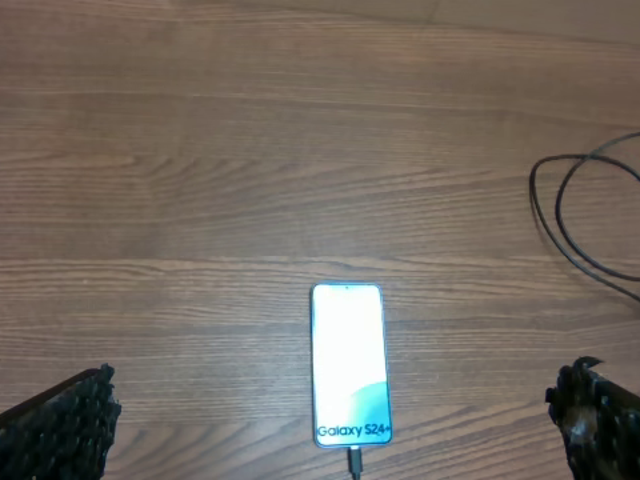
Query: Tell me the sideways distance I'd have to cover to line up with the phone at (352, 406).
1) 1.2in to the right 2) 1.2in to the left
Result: 1
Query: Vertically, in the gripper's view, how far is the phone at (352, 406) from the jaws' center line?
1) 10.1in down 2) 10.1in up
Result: 1
